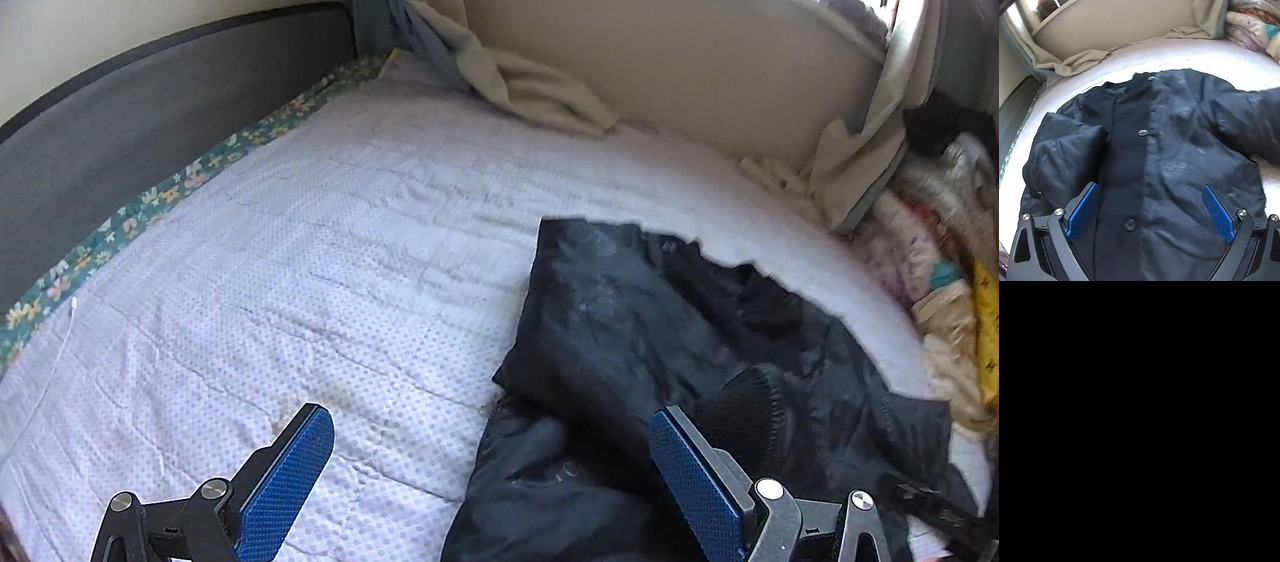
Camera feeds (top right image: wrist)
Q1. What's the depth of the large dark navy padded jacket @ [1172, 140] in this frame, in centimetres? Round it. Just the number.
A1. 20

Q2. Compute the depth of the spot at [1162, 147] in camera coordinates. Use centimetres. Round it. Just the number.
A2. 20

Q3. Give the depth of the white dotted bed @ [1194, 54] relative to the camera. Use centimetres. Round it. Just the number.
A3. 38

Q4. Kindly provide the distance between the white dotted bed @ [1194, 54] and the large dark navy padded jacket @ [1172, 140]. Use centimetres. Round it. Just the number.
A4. 39

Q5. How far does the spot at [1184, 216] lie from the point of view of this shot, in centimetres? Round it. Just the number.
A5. 12

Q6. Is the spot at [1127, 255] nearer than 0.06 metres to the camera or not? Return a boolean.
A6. False

